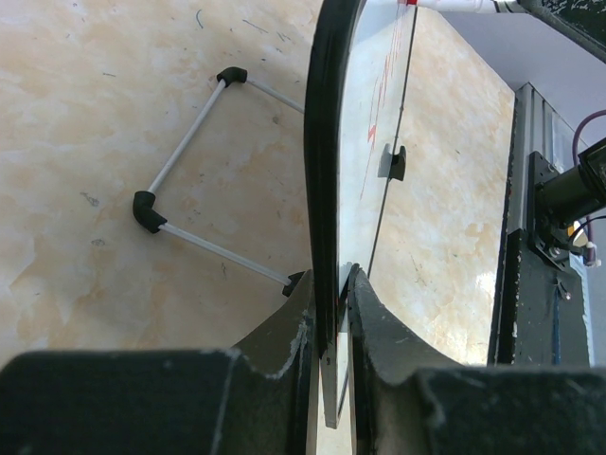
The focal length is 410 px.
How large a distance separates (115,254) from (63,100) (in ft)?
0.325

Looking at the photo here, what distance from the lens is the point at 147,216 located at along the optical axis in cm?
23.8

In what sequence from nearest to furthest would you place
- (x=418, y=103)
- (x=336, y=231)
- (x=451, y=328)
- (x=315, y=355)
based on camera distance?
(x=336, y=231) < (x=315, y=355) < (x=451, y=328) < (x=418, y=103)

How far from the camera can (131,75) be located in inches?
11.00

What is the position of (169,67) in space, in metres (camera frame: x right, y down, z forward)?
(-0.095, -0.114, 0.299)

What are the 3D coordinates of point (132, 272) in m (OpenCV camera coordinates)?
(-0.091, 0.024, 0.225)

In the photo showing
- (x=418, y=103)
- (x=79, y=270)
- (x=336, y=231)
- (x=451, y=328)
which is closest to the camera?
(x=336, y=231)

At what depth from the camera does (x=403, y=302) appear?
0.319m

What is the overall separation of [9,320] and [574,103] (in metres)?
0.847

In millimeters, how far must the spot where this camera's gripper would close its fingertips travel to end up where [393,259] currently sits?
196

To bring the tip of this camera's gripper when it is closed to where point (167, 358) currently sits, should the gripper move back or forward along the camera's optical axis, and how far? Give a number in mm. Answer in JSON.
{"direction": "back", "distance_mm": 113}

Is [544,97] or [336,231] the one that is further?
[544,97]

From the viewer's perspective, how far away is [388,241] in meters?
0.341

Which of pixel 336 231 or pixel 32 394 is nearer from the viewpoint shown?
pixel 32 394

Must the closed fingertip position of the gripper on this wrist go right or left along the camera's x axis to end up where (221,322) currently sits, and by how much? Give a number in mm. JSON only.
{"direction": "left", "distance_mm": 58}

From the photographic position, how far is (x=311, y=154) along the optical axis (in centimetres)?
7.5

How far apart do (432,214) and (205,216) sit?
226 millimetres

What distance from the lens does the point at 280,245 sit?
0.925ft

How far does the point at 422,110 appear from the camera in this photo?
0.467 metres

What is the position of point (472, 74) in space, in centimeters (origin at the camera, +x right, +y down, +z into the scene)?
(25.9, -23.3, 60.2)

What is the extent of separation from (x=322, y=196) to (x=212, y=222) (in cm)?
19.3

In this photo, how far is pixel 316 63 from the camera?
0.233 feet

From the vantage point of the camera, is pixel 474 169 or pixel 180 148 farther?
pixel 474 169

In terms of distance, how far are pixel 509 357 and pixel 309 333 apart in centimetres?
33.9

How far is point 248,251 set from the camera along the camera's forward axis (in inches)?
10.50

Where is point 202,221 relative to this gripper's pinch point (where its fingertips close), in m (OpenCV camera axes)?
(-0.073, -0.023, 0.110)

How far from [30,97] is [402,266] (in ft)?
0.907
